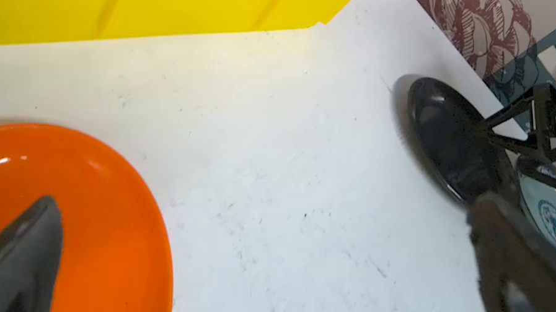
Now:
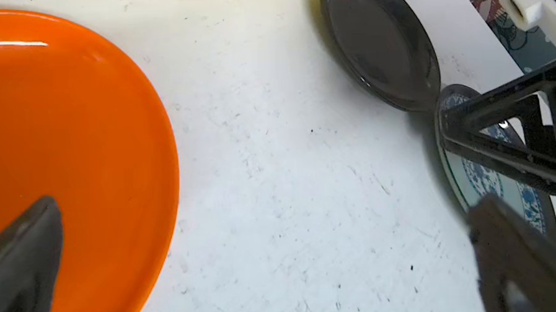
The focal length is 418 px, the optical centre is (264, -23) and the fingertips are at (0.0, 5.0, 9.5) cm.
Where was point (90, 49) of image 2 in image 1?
[87, 156]
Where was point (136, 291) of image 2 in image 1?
out of view
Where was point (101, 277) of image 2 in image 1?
out of view
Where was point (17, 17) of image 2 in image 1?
[22, 131]
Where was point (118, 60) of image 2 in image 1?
[114, 163]
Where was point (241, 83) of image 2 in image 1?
[234, 172]
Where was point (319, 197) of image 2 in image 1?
[313, 287]
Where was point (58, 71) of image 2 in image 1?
[58, 181]
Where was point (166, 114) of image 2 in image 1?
[160, 213]
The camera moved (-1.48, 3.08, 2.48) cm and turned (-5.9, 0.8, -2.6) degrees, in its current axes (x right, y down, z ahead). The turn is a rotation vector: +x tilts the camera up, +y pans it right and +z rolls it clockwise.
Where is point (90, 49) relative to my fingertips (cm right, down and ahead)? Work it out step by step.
In image 1: (87, 156)
Lens distortion: small, but non-square pixels can throw off triangulation
Depth ≈ 22.7 cm
Right of the camera ≈ -9.5 cm
Down from the camera ≈ 3.7 cm
From the fingertips = (right, down, depth) − fingertips = (-9.5, 3.7, 22.7) − (0.0, 5.0, 9.5) = (-9.5, -1.3, 13.2) cm
Between the fingers? no
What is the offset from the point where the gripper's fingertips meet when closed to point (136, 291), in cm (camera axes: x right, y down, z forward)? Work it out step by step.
In image 1: out of view, so can't triangulate
Depth ≈ 18.0 cm
Right of the camera ≈ -5.5 cm
Down from the camera ≈ 12.7 cm
From the fingertips = (right, down, depth) − fingertips = (-5.5, 12.7, 18.0) − (0.0, 5.0, 9.5) = (-5.5, 7.7, 8.5) cm
Between the fingers? no
